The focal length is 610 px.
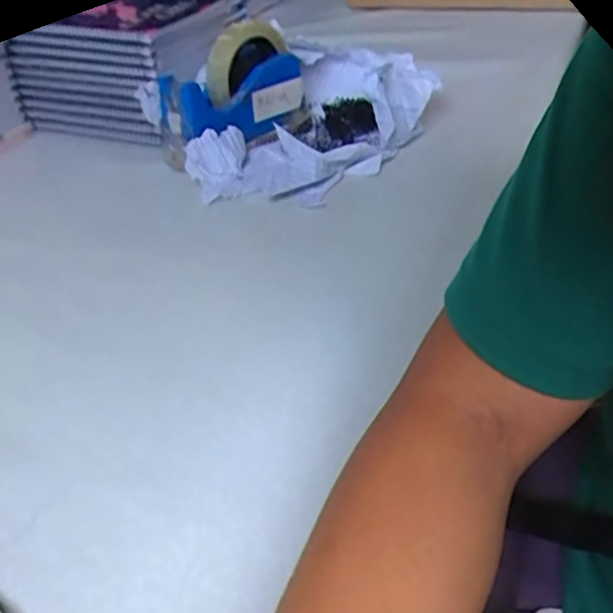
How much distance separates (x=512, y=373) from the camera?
0.866ft

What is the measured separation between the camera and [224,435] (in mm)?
357

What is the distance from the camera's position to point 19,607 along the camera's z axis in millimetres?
274

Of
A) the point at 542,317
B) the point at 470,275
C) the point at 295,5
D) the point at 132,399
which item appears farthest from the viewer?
the point at 295,5

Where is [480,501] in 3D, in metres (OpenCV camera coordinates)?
(0.073, 0.082, 0.258)

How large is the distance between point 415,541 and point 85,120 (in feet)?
1.86

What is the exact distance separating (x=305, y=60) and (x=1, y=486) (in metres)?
0.52

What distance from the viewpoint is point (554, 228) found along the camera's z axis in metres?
0.25

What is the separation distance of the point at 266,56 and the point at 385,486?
0.51 metres

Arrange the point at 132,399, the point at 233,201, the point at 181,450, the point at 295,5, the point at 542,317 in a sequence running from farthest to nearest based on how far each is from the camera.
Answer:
the point at 295,5, the point at 233,201, the point at 132,399, the point at 181,450, the point at 542,317

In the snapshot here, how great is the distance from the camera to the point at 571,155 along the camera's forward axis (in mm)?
246

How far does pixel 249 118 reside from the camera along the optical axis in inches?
24.56

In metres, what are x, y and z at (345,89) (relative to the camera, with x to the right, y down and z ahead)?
(0.045, -0.250, 0.707)

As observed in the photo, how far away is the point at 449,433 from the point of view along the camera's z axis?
263 mm

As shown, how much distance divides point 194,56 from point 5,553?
0.53m

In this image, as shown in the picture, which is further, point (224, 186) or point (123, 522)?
point (224, 186)

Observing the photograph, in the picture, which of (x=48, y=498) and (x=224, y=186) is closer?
(x=48, y=498)

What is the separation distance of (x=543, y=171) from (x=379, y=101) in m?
0.38

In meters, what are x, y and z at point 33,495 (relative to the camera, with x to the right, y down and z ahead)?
(-0.144, 0.100, 0.324)

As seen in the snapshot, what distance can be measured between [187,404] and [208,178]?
0.27 meters

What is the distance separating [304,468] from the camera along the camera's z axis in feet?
1.08

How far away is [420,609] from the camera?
0.23m

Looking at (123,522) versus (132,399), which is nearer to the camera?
(123,522)
